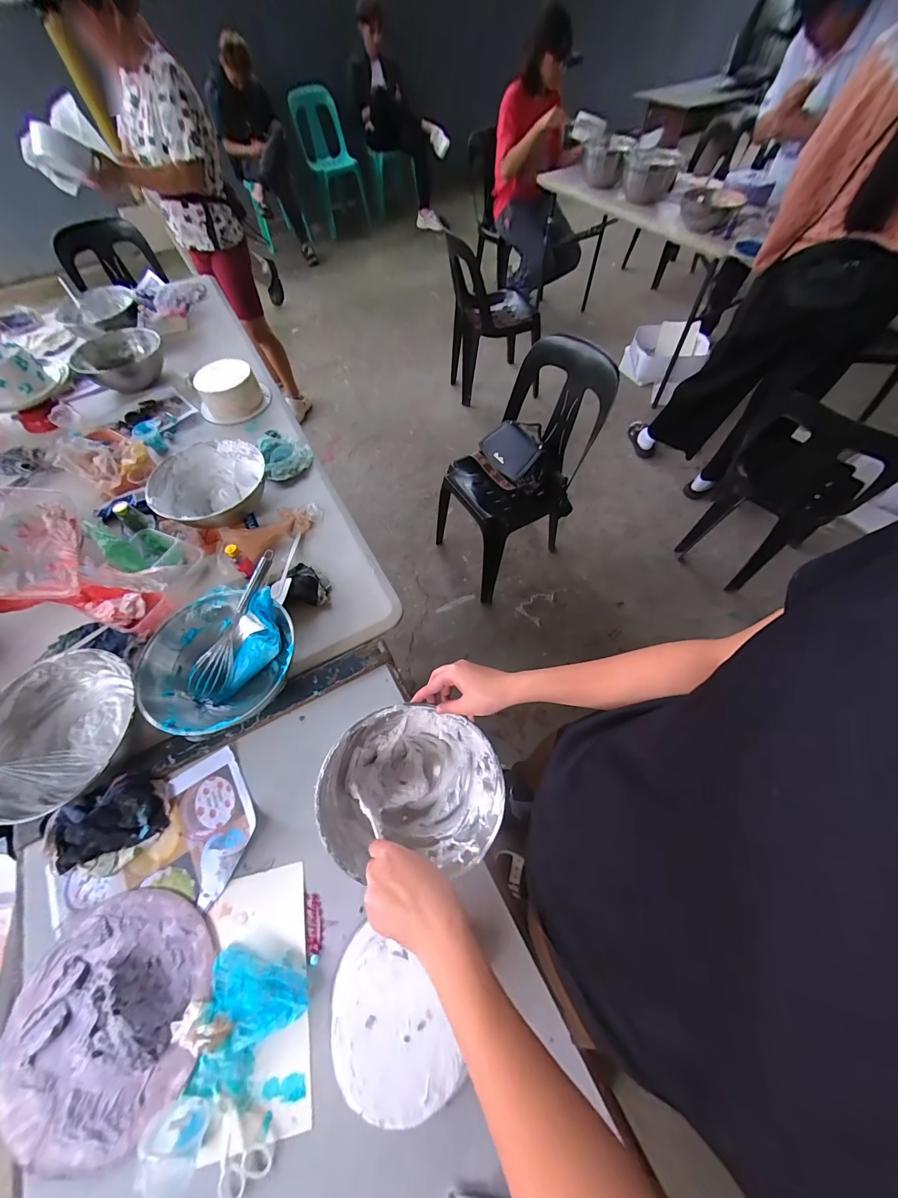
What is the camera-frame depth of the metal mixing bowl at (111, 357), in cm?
116.9
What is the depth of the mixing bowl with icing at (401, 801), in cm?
55.1
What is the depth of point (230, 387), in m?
1.019
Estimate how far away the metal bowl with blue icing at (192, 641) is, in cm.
65.0
